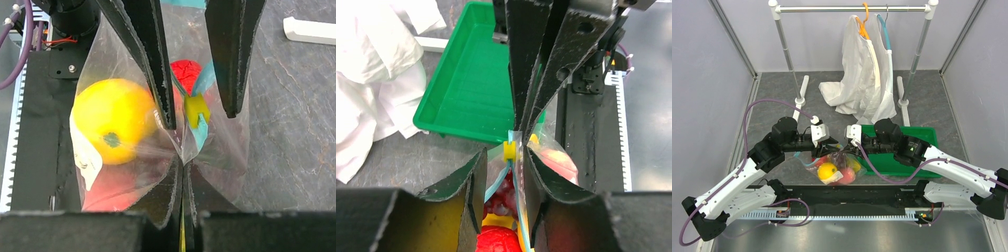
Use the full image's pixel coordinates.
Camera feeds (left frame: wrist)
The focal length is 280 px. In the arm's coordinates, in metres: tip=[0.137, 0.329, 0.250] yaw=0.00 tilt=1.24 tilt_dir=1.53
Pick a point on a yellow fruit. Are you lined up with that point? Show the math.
Yellow fruit: pixel (114, 130)
Where the gripper would land if lowered straight down: (184, 163)
Offset right in the picture ~ -0.051 m
Offset up in the picture ~ 0.046 m
Picture right, in the arm's axes = (cos(yaw), sin(yaw)) = (cos(0.00), sin(0.00)) = (1.000, 0.000)
Picture up, in the arm's axes = (-sin(yaw), cos(yaw)) = (0.000, 1.000)
Move = offset right * picture right + offset up * picture up = -0.051 * (1.000, 0.000) + 0.046 * (0.000, 1.000) = (-0.051, 0.046) m
New position = tip + move = (0.137, 0.329) + (-0.051, 0.046) = (0.086, 0.375) m
Length of the move = sqrt((-0.051)**2 + 0.046**2) = 0.069 m
Lined up (within 0.02 m)? 0.069 >= 0.02, so no
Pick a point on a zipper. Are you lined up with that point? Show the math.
Zipper: pixel (203, 77)
Where the gripper would land if lowered straight down: (184, 163)
Offset right in the picture ~ 0.010 m
Offset up in the picture ~ 0.047 m
Picture right, in the arm's axes = (cos(yaw), sin(yaw)) = (cos(0.00), sin(0.00)) = (1.000, 0.000)
Picture up, in the arm's axes = (-sin(yaw), cos(yaw)) = (0.000, 1.000)
Move = offset right * picture right + offset up * picture up = 0.010 * (1.000, 0.000) + 0.047 * (0.000, 1.000) = (0.010, 0.047) m
New position = tip + move = (0.137, 0.329) + (0.010, 0.047) = (0.147, 0.376) m
Length of the move = sqrt(0.010**2 + 0.047**2) = 0.048 m
Lined up (within 0.02 m)? 0.048 >= 0.02, so no
